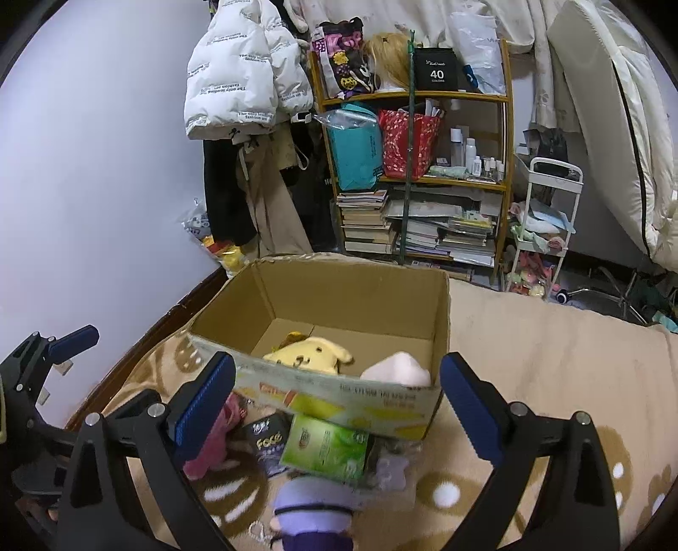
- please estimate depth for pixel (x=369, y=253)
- 1.14 meters.
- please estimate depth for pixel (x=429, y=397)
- 0.16 meters.
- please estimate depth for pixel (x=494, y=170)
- 0.78 meters.
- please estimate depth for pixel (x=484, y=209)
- 0.89 meters.
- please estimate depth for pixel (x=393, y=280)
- 0.29 meters.
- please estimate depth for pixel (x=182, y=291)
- 1.11 meters.
